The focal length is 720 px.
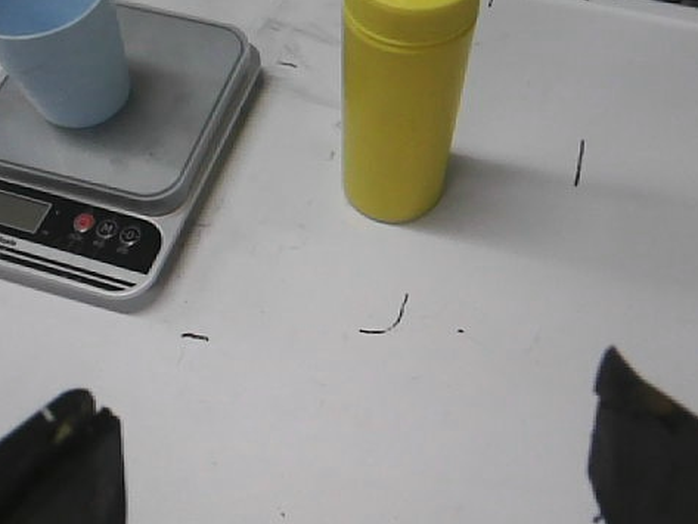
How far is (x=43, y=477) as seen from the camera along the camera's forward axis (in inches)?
3.59

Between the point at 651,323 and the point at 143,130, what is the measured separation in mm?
312

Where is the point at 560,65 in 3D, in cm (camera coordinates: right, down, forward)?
(14.8, -13.8, 51.0)

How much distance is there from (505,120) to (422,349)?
177 millimetres

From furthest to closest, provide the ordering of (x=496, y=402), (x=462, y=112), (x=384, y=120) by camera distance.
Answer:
(x=462, y=112), (x=496, y=402), (x=384, y=120)

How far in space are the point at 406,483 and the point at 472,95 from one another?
10.44 inches

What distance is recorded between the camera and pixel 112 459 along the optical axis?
0.375 feet

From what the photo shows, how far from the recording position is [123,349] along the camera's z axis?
401 millimetres

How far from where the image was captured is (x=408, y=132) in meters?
0.37

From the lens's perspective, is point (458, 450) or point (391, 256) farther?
point (391, 256)

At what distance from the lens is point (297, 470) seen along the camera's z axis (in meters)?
0.37

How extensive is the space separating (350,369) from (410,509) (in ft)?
0.26

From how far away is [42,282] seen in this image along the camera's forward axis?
412 mm

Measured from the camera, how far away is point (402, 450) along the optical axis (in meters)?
0.38

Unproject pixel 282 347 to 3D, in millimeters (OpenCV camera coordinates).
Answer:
(-37, 47, 403)

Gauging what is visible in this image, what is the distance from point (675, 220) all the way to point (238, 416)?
28.4 centimetres

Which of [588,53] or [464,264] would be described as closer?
[464,264]

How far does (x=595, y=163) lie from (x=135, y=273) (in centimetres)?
29.3

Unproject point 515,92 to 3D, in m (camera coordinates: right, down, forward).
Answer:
(0.114, -0.117, 0.499)

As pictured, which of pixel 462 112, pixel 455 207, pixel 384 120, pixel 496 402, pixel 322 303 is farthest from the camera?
pixel 462 112

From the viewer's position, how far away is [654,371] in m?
0.40

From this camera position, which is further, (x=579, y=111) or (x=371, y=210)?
(x=579, y=111)

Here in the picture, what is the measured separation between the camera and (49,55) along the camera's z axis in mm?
363
